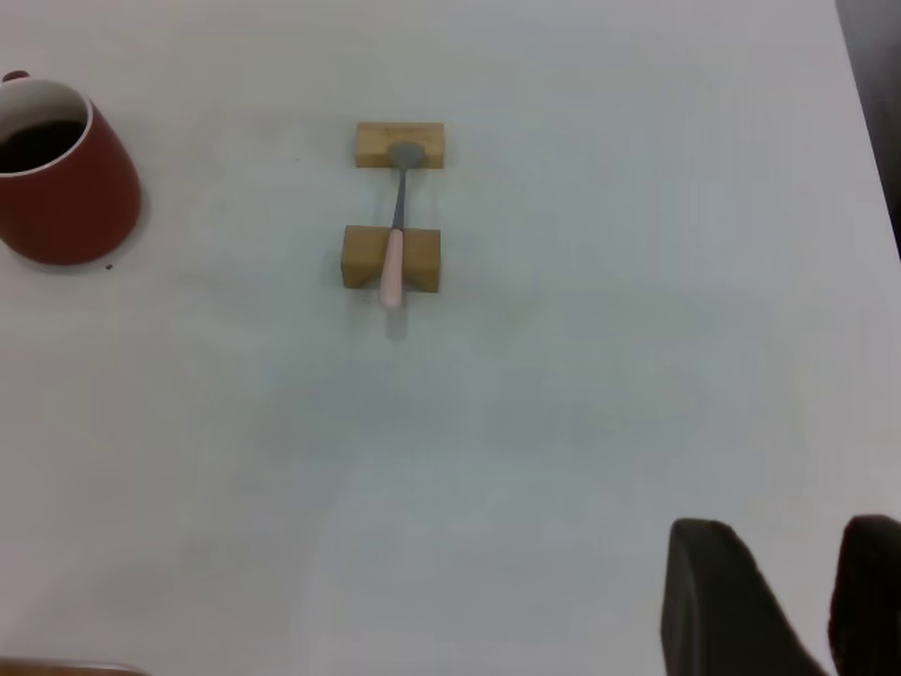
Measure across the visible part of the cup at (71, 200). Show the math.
True size: about 11.0 cm
Opposite edges: (71, 88), (71, 265)
Size in pixels = 265 - 88 = 177 px
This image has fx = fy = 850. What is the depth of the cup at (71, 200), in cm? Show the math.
Depth = focal length * true size / size in pixels = 850 * 11.0 / 177 = 52.8 cm
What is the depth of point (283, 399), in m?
0.517
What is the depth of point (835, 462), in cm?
50.6
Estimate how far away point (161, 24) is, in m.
0.683
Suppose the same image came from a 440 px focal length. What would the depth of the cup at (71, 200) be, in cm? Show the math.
Depth = focal length * true size / size in pixels = 440 * 11.0 / 177 = 27.3 cm
